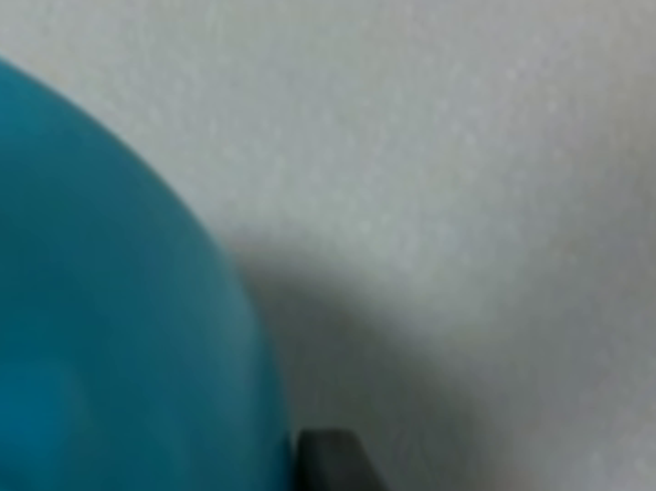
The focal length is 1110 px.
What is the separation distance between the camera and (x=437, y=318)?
5.65 inches

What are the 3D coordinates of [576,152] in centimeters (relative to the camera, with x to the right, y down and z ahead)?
(3.1, -1.2, 14.4)

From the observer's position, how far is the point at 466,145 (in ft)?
0.480

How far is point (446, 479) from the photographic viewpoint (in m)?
0.141

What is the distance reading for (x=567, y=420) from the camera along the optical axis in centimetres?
13.9

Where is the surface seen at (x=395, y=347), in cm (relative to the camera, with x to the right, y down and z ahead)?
(0.9, 1.3, 14.4)

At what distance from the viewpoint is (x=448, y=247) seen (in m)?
0.145

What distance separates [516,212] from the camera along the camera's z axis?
14.4cm

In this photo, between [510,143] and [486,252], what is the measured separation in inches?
0.57

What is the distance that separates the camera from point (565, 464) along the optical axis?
5.45 inches

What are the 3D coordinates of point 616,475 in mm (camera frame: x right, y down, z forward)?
(34, 27, 137)

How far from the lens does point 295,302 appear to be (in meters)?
0.147

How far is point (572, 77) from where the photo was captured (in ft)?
0.477
